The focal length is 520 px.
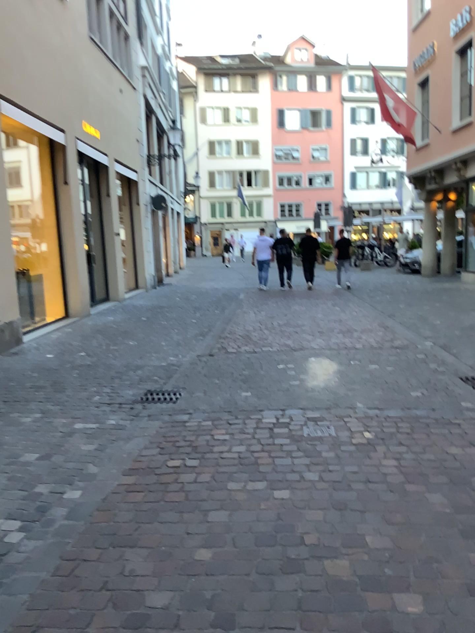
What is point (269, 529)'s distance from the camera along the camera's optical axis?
2430mm

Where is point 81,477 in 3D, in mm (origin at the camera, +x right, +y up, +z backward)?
(-931, -1009, -3150)

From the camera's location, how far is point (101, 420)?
423 centimetres

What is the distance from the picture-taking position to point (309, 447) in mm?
3391

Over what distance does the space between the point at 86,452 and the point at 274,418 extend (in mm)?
1414

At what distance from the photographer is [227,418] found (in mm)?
4148

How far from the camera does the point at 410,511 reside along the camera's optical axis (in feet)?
8.27

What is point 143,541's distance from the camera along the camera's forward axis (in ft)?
7.87

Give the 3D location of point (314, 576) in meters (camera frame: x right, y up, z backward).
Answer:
(0.31, -1.05, -2.06)

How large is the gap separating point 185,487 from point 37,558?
0.86 m

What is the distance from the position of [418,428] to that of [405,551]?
62.4 inches

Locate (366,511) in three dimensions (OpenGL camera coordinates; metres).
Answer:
(0.63, -0.98, -2.54)

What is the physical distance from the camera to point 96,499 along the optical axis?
286 cm

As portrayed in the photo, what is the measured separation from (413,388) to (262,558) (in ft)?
9.39

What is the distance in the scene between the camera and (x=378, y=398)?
14.5ft

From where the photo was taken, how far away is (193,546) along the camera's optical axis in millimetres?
2326
